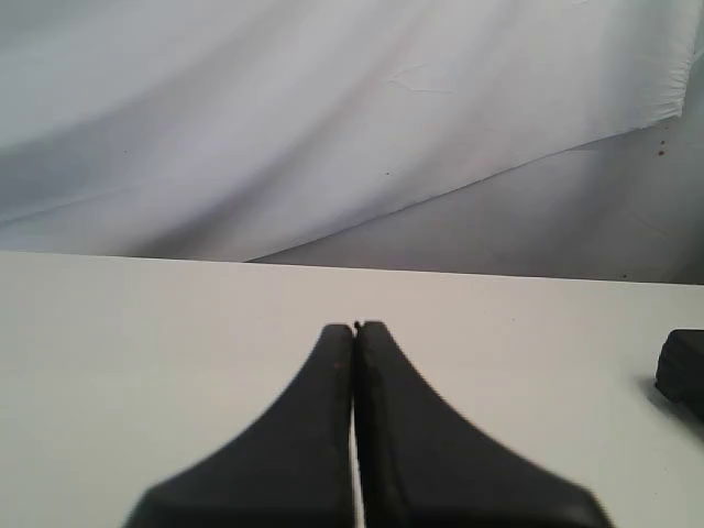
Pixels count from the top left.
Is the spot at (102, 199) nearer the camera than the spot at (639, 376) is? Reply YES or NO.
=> NO
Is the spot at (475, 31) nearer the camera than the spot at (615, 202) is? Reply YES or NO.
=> YES
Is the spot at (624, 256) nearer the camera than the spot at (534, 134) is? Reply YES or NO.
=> NO
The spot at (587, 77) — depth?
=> That's 0.834 meters.
